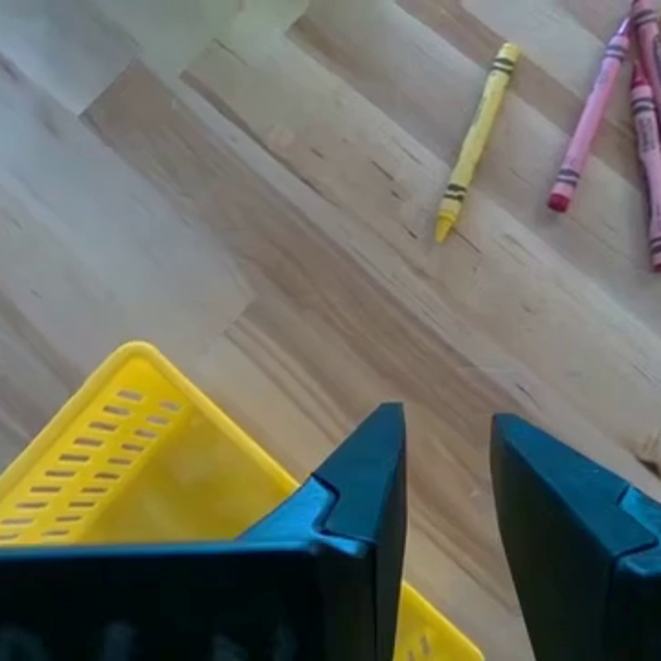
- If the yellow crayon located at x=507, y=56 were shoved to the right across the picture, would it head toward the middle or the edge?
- The edge
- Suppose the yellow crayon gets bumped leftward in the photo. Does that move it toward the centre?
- Yes
